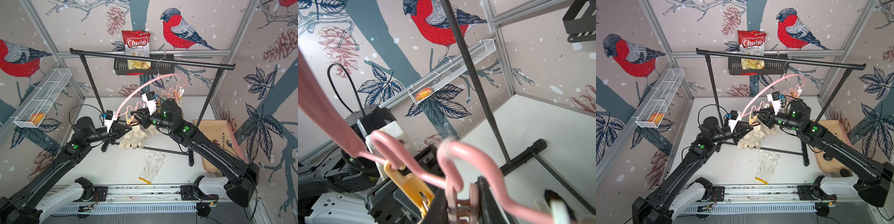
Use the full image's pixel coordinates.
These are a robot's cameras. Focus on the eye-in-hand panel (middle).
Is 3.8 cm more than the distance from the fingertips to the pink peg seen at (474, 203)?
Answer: yep
